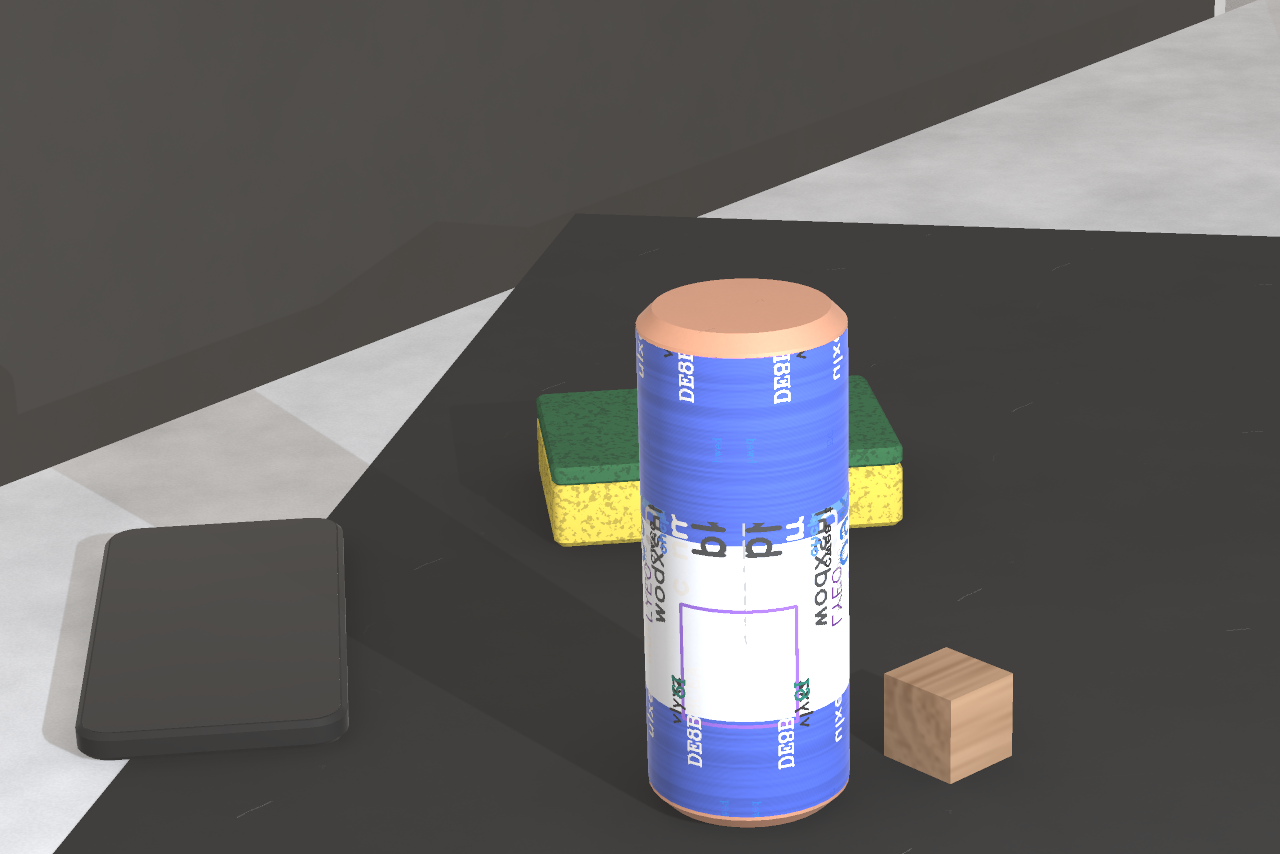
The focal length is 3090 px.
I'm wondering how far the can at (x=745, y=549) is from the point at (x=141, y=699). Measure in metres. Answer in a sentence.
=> It comes to 0.196 metres.
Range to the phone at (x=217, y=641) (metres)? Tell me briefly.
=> Depth: 0.895 metres.
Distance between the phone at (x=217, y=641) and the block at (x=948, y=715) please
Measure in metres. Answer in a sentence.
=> I get 0.221 metres.
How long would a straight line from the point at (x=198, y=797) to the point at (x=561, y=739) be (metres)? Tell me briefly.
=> Best guess: 0.100 metres.
